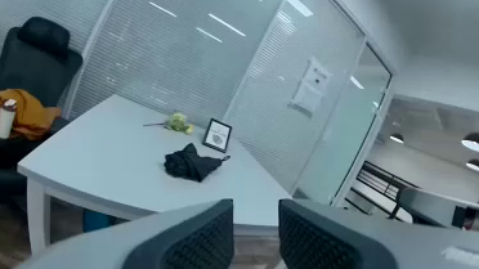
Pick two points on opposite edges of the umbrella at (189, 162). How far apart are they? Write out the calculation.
Real size ≈ 17.4 cm
Opposite edges: (168, 153), (211, 172)
Size in pixels = √((211 - 168)² + (172 - 153)²) = 47 px
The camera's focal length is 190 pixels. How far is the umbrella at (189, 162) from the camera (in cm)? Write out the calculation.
Depth = focal length · real size / size in pixels = 190 · 17.4 / 47 = 70.3 cm
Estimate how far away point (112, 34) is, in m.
1.078
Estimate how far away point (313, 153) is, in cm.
210.9
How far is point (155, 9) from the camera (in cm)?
116.0
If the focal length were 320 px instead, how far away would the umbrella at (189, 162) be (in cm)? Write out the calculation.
Depth = focal length · real size / size in pixels = 320 · 17.4 / 47 = 118.5 cm
